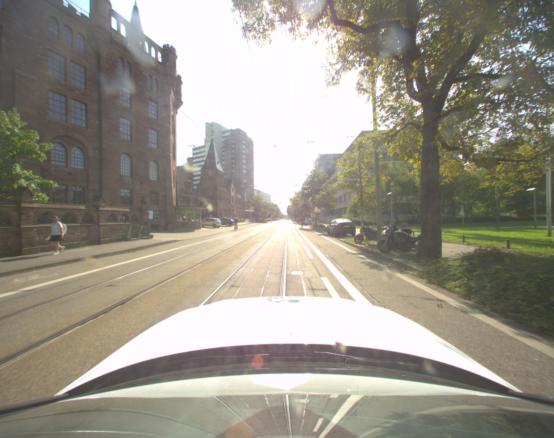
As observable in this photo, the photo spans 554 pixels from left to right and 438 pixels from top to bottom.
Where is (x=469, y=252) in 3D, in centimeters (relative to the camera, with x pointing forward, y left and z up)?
(517, -470, -85)

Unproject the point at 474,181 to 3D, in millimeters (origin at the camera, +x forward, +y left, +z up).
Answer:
(24246, -22627, 4182)

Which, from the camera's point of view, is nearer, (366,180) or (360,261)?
(360,261)

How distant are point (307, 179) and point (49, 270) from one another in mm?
31953

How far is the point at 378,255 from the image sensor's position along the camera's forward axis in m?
8.80

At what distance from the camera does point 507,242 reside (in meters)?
8.66

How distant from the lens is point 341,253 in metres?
9.22

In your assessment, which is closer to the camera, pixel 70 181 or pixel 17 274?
pixel 17 274

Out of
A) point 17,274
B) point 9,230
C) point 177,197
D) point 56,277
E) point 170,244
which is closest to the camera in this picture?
point 56,277

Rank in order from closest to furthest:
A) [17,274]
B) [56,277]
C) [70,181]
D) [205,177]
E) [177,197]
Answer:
[56,277], [17,274], [70,181], [177,197], [205,177]

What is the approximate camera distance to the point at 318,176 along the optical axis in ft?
113

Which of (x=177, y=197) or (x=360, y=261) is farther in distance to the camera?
(x=177, y=197)

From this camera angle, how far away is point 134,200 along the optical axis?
2294 centimetres

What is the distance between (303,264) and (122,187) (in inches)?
926

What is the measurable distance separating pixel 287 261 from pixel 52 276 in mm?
6888

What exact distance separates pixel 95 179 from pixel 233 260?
2093cm

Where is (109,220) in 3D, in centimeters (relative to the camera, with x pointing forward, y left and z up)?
(1310, 1085, -15)

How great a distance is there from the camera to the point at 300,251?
9.50 m

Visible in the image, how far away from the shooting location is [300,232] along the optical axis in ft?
73.2

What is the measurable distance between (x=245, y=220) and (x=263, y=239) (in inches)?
2252

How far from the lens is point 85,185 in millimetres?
19416

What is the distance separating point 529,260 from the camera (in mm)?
3911

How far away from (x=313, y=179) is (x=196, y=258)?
98.8 feet
